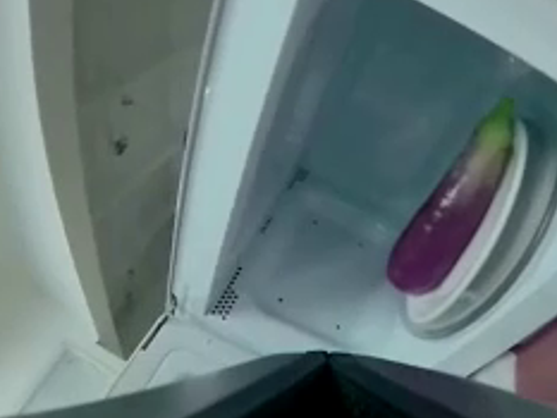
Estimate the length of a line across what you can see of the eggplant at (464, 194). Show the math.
Real size ≈ 16.3 cm
Edges: (400, 291), (513, 122)
Size in the image = sqrt((513 - 400)^2 + (291 - 122)^2) = 203 px
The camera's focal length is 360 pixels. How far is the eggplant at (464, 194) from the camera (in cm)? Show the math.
Distance = focal length * real size / size in the image = 360 * 16.3 / 203 = 28.9 cm
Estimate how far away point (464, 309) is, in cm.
24.6
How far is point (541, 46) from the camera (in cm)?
12.2
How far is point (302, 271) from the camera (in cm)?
37.9
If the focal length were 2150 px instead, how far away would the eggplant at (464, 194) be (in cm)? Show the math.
Distance = focal length * real size / size in the image = 2150 * 16.3 / 203 = 172.6 cm
